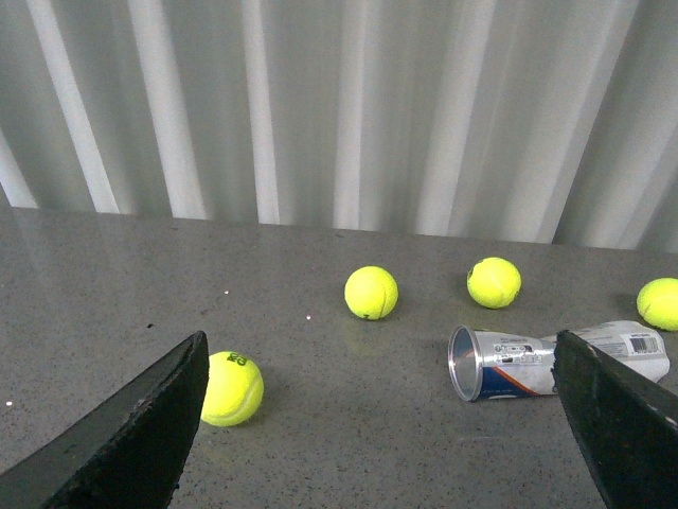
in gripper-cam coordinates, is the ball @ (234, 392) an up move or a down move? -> Down
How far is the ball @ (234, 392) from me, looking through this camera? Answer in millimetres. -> About 368mm
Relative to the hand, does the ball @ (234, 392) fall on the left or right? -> Left
